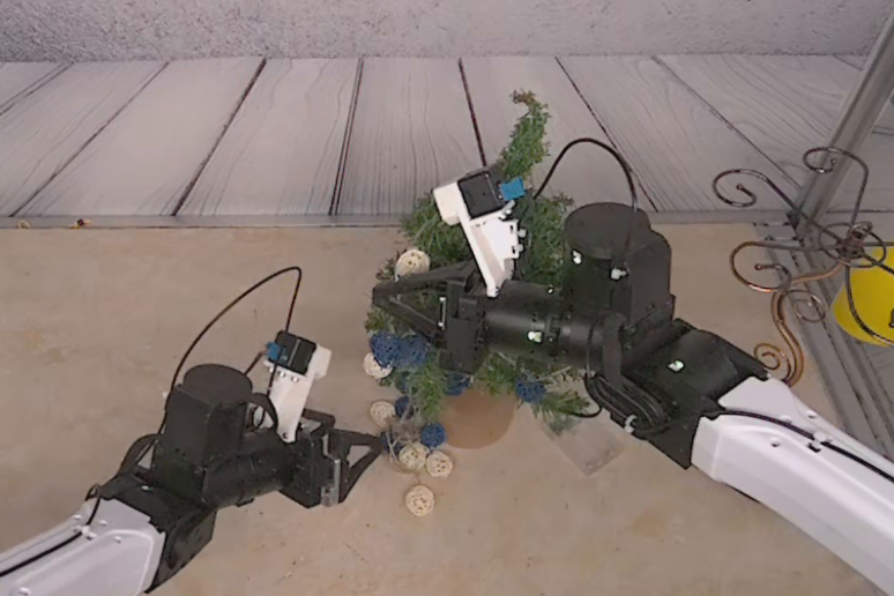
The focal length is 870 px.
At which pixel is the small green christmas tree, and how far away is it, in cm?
(478, 408), 97.4 cm
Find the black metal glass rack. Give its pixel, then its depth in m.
(821, 217), 1.242 m
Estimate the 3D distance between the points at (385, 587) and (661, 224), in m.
0.670
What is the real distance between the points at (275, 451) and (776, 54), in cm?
80.1
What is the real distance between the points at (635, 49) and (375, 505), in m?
0.635
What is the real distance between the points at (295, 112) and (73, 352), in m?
0.418
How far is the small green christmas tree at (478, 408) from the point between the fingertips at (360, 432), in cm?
18.1
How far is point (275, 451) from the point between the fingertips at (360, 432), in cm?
12.0
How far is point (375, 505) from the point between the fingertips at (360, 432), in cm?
14.2
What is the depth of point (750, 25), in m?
1.054
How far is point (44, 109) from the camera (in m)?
1.131
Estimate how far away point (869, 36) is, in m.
1.055
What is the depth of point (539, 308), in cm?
63.6
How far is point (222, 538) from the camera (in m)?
0.936
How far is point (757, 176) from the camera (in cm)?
81.5
